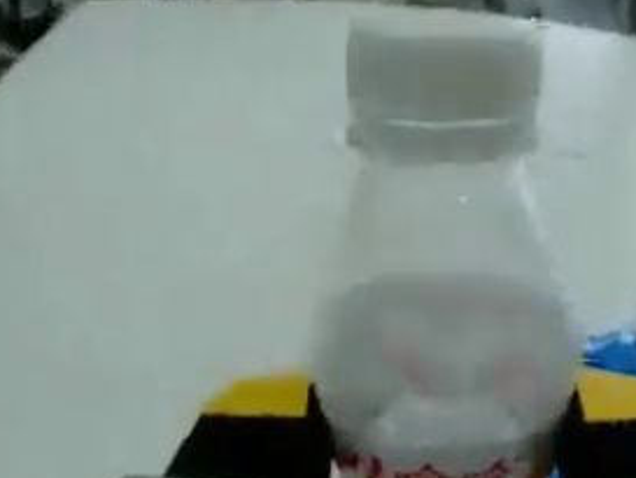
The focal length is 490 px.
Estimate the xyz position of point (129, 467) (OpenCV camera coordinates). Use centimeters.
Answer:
(-10.2, 11.8, 22.3)

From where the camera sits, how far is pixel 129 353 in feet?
0.913

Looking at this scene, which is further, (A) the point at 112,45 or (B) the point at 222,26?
(B) the point at 222,26

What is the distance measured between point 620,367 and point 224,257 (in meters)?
0.265

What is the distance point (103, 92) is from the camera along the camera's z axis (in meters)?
0.539

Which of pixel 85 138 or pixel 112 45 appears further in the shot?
pixel 112 45

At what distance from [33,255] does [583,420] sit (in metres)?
0.365

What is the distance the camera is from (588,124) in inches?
21.93

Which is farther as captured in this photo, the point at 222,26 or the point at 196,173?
the point at 222,26

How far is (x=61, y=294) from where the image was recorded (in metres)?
0.306

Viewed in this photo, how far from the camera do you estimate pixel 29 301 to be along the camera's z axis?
0.297 meters

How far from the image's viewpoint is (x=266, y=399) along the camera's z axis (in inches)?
3.88

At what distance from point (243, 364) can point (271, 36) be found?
585mm

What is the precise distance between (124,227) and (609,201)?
0.436m

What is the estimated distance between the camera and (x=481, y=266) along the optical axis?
0.244ft

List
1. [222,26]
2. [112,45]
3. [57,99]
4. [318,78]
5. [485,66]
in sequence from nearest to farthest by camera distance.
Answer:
[485,66]
[57,99]
[318,78]
[112,45]
[222,26]

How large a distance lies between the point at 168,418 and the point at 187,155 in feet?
0.866

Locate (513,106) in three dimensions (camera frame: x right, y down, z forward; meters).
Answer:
(0.028, -0.019, 0.065)

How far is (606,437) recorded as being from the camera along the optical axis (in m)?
0.070

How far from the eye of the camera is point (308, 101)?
54.6cm

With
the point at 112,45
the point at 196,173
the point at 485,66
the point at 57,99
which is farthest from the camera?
the point at 112,45

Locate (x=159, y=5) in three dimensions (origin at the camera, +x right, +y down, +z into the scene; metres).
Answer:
(-0.327, -0.424, 0.847)

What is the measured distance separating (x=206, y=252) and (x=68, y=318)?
111 millimetres
